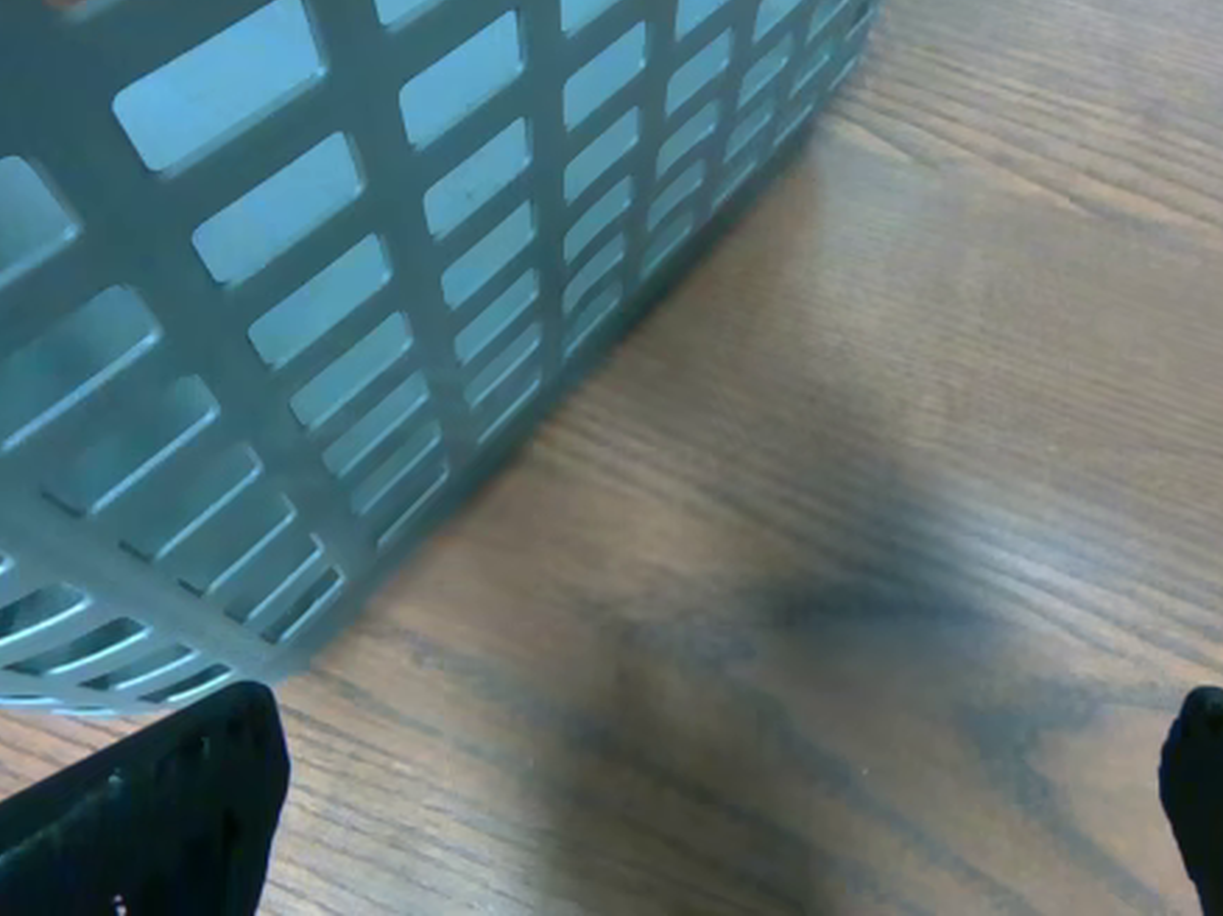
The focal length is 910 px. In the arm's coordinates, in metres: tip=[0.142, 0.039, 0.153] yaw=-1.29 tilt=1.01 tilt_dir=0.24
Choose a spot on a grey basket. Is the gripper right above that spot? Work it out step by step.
Grey basket: at (149, 383)
Going straight down, the gripper lands at: (669, 871)
Error right in the picture ≈ -0.078 m
Error up in the picture ≈ 0.047 m
Picture right, in the arm's axes = (cos(yaw), sin(yaw)) = (cos(-1.29), sin(-1.29)) = (0.277, -0.961)
Picture up, in the arm's axes = (-sin(yaw), cos(yaw)) = (0.961, 0.277)
Move = error right * picture right + error up * picture up = -0.078 * (0.277, -0.961) + 0.047 * (0.961, 0.277) = (0.024, 0.088) m
New position = tip + move = (0.142, 0.039) + (0.024, 0.088) = (0.166, 0.127) m
Distance to move = sqrt(0.024^2 + 0.088^2) = 0.091 m
Lined up (within 0.02 m)? 0.091 >= 0.02, so no
